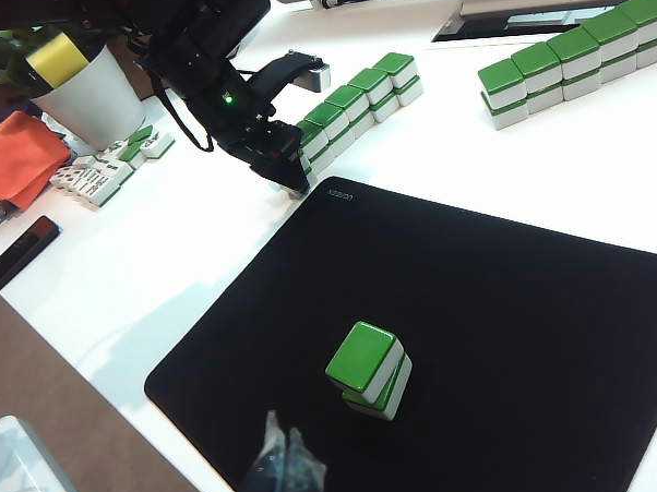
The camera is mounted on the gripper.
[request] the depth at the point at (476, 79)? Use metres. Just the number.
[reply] 0.552
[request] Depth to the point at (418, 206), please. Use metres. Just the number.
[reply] 0.456
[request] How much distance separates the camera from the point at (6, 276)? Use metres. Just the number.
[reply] 0.716
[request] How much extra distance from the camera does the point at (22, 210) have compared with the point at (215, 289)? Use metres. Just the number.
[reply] 0.375
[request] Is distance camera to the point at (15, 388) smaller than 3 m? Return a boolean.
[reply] True
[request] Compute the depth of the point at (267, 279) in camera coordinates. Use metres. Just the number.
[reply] 0.481
